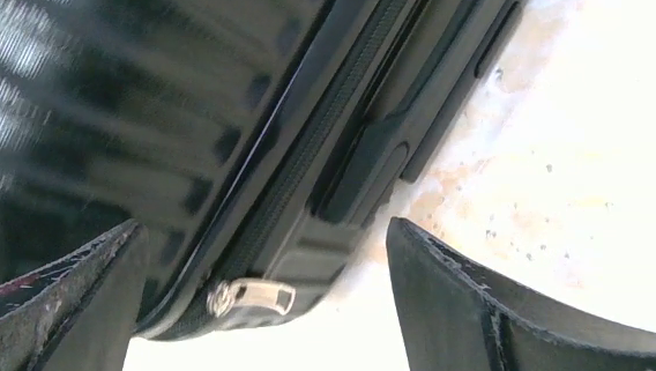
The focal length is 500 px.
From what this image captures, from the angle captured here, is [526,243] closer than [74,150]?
No

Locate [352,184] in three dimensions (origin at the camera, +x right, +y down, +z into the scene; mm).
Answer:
(10, -1, 212)

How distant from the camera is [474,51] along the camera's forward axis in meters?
0.24

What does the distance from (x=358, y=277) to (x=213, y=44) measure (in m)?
0.17

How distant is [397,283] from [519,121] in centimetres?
15.0

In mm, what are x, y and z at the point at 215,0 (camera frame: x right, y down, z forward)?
(-33, -54, 142)

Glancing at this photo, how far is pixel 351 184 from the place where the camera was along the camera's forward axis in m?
0.21

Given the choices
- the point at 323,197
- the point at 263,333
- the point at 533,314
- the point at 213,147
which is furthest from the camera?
the point at 263,333

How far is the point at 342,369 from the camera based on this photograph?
0.909 ft

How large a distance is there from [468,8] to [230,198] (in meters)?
0.13

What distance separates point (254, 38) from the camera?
15.5 centimetres

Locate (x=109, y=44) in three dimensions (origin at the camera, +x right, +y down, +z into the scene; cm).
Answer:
(-6.0, -3.9, 13.0)

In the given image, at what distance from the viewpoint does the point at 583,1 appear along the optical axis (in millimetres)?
253

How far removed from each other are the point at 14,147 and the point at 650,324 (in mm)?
240

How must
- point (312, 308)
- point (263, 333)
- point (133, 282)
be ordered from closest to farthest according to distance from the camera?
1. point (133, 282)
2. point (312, 308)
3. point (263, 333)

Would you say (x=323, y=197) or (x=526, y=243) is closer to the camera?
(x=323, y=197)

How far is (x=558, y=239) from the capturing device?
23.7cm

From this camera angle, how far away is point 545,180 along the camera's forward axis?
244 mm

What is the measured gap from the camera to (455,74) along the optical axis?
234 mm

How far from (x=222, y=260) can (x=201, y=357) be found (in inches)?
7.06

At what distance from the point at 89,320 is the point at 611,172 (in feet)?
0.72

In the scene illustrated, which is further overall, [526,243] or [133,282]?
[526,243]

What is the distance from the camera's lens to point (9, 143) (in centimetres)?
13.2
